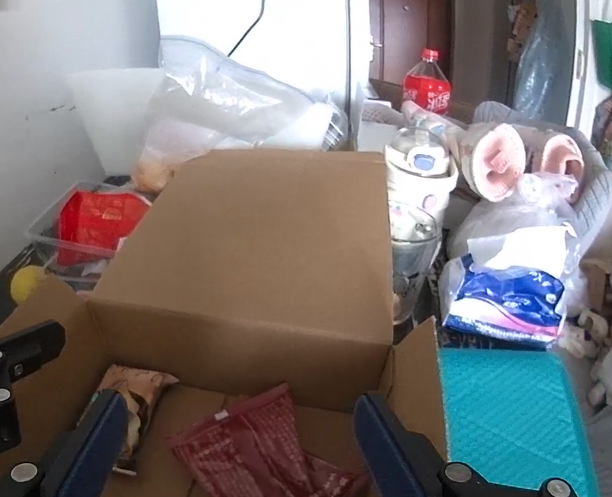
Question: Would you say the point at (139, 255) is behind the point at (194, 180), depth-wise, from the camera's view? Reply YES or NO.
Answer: NO

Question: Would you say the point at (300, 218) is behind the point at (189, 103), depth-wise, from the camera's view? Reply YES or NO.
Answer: NO

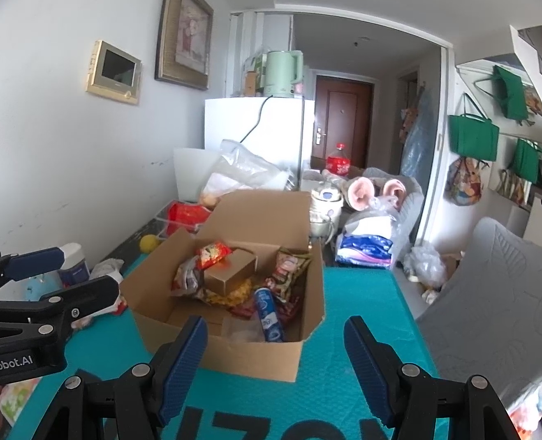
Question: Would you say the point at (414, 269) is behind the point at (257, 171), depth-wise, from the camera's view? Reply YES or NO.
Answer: YES

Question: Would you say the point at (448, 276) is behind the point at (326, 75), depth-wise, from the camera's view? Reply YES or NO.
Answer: NO

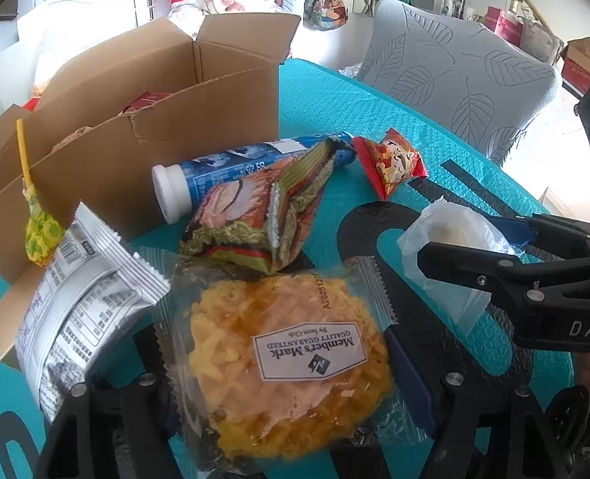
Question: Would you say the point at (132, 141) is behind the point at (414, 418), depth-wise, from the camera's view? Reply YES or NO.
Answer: YES

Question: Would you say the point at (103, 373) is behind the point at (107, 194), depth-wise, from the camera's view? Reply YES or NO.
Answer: NO

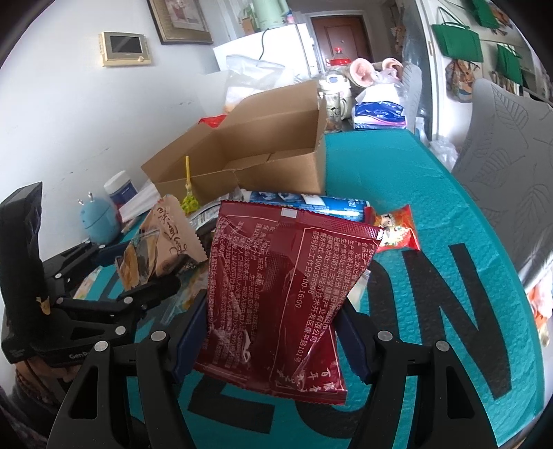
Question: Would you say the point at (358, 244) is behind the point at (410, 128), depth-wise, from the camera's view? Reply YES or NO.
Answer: NO

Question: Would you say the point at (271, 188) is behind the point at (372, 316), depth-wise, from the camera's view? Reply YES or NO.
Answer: YES

